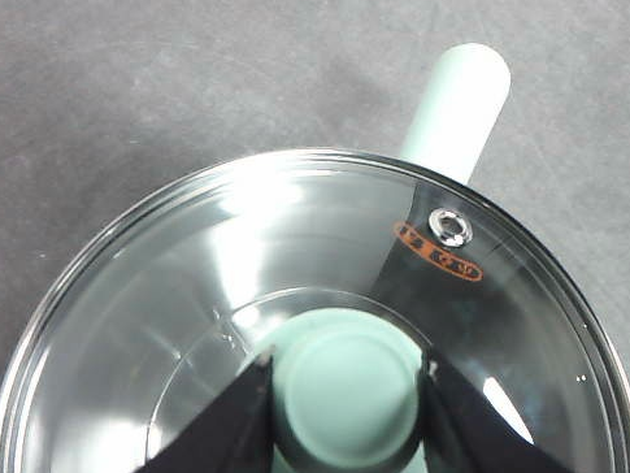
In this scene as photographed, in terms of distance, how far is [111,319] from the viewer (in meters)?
0.16

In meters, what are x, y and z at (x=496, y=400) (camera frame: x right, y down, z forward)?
(0.053, 0.048, 0.171)

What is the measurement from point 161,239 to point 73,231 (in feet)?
0.57

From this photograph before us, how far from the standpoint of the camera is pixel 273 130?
350 mm

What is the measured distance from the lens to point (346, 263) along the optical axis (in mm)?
182

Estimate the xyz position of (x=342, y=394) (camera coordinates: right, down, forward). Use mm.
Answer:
(5, 29, 110)

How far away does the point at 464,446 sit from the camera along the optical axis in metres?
0.09

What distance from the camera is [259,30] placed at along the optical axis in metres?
0.38

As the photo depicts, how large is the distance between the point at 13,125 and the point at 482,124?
0.851ft

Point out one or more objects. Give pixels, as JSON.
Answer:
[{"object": "glass lid", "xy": [170, 307]}]

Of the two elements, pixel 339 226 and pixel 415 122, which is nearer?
pixel 339 226

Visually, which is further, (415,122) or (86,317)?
(415,122)

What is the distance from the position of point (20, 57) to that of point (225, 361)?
0.27 m

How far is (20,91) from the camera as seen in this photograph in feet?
1.14

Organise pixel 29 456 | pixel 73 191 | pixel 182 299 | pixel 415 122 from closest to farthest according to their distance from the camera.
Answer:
1. pixel 29 456
2. pixel 182 299
3. pixel 415 122
4. pixel 73 191

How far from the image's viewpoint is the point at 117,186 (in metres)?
0.33

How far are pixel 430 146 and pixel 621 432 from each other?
0.372ft

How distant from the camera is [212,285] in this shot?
0.17 meters
